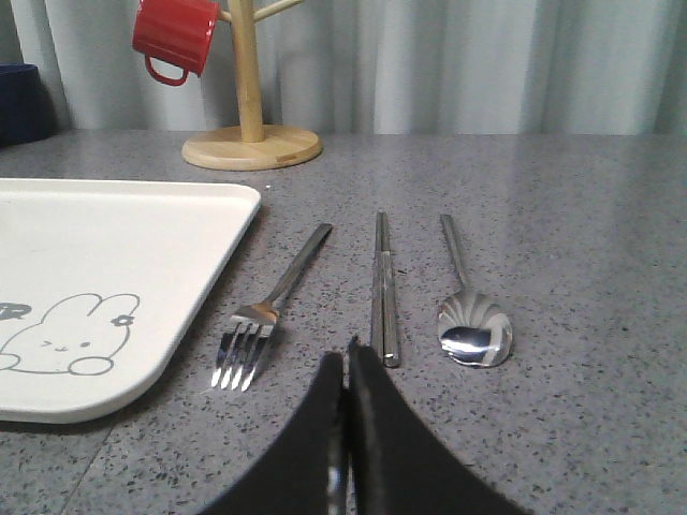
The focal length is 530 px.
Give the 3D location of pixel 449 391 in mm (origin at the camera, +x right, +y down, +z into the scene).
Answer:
(49, 65, 236)

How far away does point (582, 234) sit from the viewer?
0.382m

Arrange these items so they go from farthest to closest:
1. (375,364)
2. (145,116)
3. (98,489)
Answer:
1. (145,116)
2. (98,489)
3. (375,364)

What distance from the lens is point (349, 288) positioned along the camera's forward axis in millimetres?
317

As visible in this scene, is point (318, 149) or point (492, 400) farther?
point (318, 149)

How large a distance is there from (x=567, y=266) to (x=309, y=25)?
0.411 metres

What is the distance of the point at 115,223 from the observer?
1.318ft

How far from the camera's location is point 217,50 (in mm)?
635

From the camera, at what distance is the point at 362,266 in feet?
1.123

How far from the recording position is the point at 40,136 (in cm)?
62.8

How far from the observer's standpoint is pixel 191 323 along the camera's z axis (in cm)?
28.6

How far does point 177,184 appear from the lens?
17.46 inches

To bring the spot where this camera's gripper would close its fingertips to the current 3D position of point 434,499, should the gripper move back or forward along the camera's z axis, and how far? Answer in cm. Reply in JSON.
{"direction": "back", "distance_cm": 5.4}

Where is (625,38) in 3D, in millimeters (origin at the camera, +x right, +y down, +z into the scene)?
(308, -224, 576)

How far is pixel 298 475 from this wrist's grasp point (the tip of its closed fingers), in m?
0.048

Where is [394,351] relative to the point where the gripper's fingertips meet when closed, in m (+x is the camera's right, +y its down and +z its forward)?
(0.024, 0.020, 0.141)

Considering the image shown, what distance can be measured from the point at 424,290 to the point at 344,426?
9.21 inches

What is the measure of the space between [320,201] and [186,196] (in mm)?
112

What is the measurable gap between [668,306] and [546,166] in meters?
0.253

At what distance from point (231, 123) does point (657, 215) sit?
486 mm

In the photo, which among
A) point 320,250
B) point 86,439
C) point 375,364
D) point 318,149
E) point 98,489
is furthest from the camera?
point 318,149

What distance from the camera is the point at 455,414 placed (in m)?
0.223

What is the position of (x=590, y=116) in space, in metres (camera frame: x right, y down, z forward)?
(0.293, -0.150, 0.623)

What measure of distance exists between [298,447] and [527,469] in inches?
6.02

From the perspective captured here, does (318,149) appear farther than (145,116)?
No

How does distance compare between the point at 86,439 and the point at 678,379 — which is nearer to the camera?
the point at 86,439

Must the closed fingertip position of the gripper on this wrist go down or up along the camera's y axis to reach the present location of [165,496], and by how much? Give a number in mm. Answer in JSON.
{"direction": "down", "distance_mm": 57}
